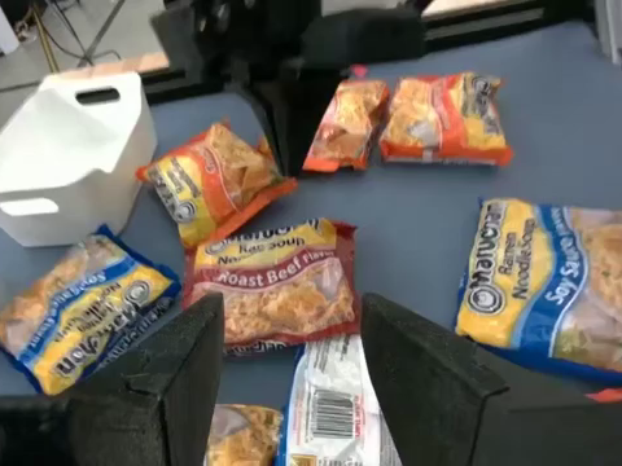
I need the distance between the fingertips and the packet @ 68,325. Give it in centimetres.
Around 26 cm to the packet @ 68,325.

